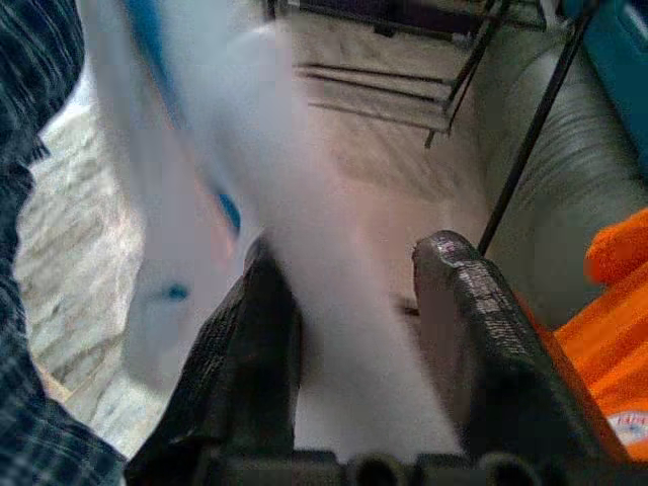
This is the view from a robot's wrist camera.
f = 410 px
estimated depth of the point at (562, 145):
26.7 inches
the point at (84, 196) distance from lens:
37.6 inches
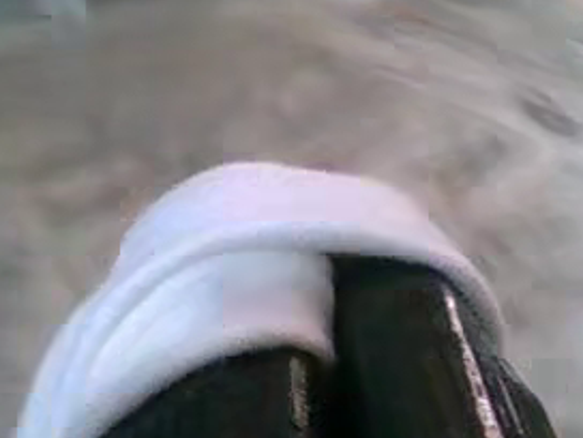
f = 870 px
estimated depth of the point at (326, 256):
3.0 inches
the point at (136, 383) distance from lens:
2.5 inches
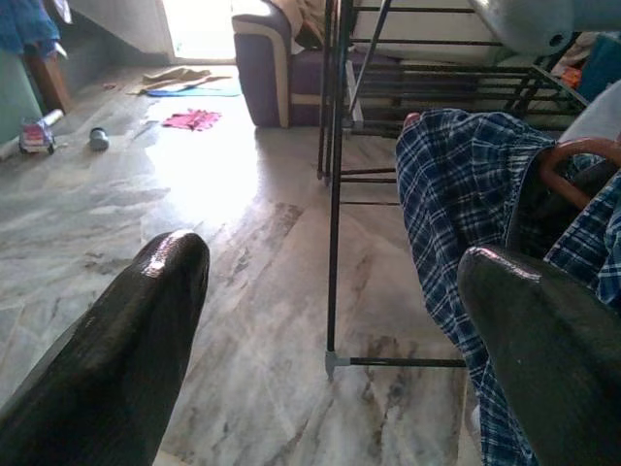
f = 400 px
estimated depth of the point at (129, 336):
2.4 inches
the point at (236, 349) distance from lens:
37.1 inches
